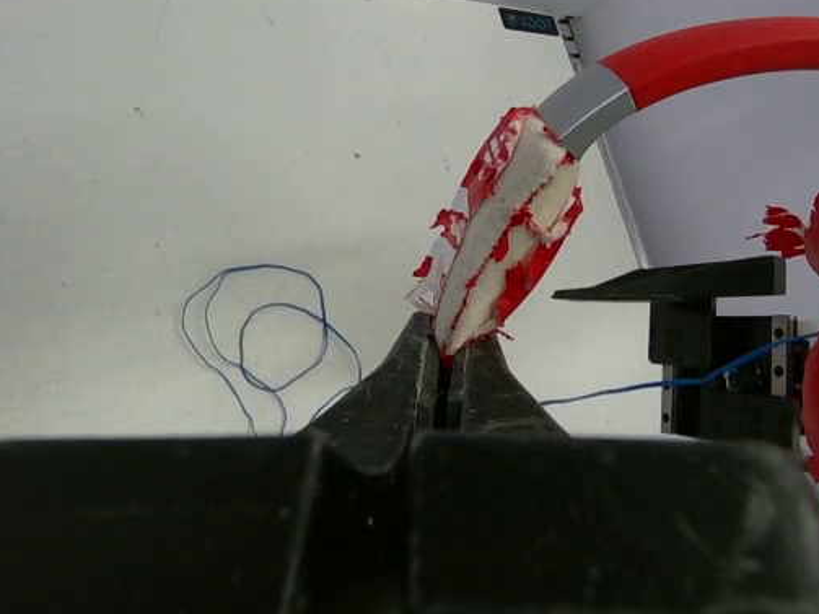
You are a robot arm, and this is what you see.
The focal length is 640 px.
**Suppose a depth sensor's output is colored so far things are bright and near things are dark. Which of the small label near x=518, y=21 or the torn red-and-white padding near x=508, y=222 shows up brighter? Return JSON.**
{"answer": "the small label"}

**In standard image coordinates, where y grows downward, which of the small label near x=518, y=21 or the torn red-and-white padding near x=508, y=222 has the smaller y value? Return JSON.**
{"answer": "the small label"}

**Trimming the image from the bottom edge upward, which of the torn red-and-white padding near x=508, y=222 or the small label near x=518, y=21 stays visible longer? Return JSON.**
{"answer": "the small label"}

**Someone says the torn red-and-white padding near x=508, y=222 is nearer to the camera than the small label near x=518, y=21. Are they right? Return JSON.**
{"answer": "yes"}

